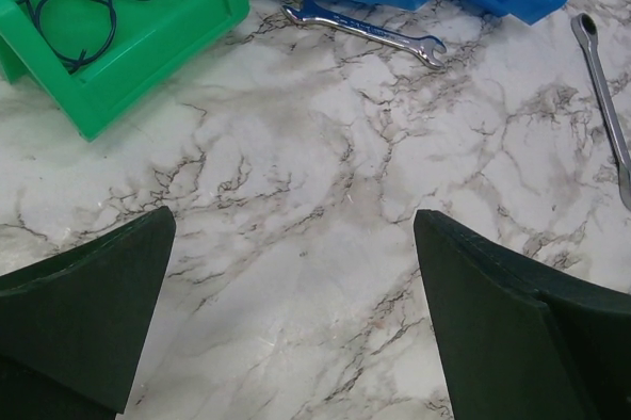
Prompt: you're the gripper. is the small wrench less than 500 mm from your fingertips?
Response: Yes.

